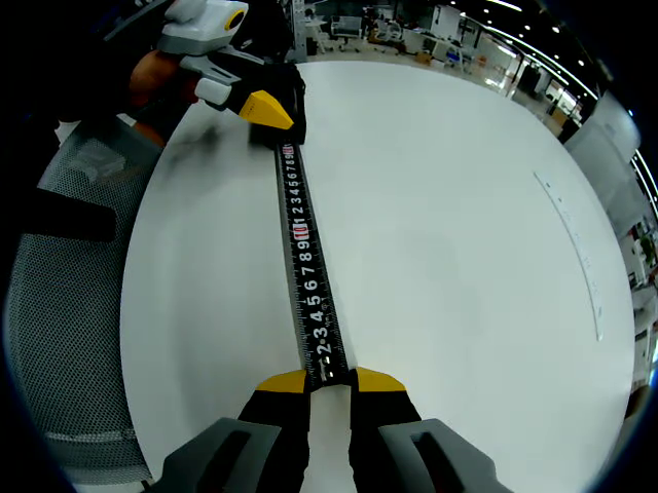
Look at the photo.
the spot at [151, 285] camera distance: 5.7 in.
sensor-to-spot at [235, 244] distance: 6.2 in.
camera-to-spot at [159, 364] distance: 4.8 in.
the spot at [318, 402] camera depth: 4.6 in.
the spot at [319, 98] vs the spot at [468, 384] farther: The spot at [319, 98].
the spot at [468, 384] ↔ the spot at [159, 364] distance: 9.5 in.
range to the spot at [302, 337]: 4.5 in.
real distance the spot at [318, 402] to the spot at [235, 244]: 5.1 in.
